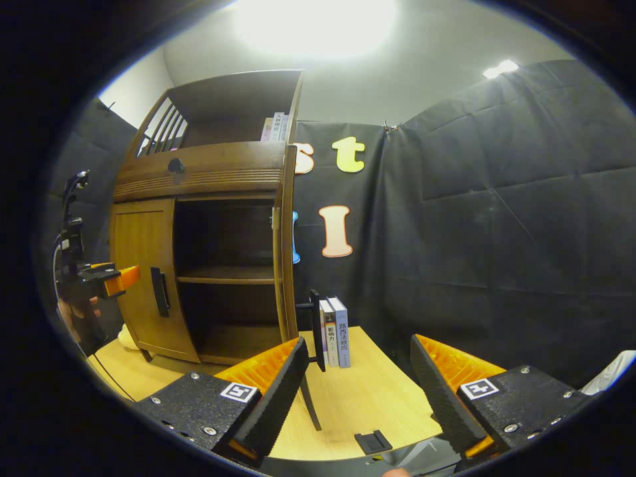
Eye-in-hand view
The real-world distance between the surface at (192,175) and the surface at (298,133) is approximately 1.01 m.
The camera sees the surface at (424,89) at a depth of 1.13 m.
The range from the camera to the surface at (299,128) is 1.26 m.
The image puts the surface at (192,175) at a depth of 0.46 m.
